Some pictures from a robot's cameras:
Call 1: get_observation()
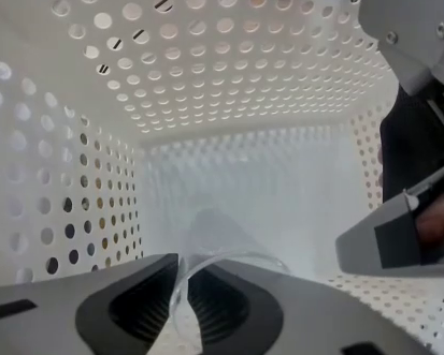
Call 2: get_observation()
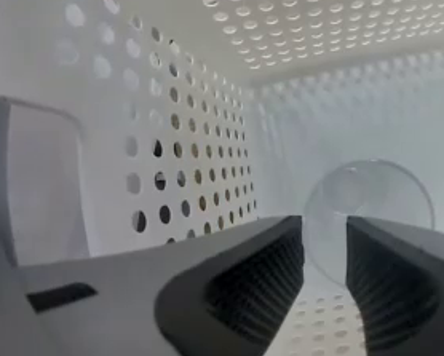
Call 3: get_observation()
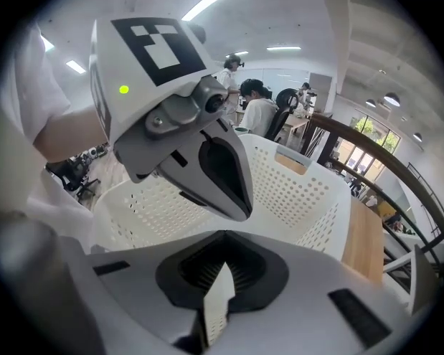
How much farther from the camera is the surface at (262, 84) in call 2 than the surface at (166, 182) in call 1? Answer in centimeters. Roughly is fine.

4

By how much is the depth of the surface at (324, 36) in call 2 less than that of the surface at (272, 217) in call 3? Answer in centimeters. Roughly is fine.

15

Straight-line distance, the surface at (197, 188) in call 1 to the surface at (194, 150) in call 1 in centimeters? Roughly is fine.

5

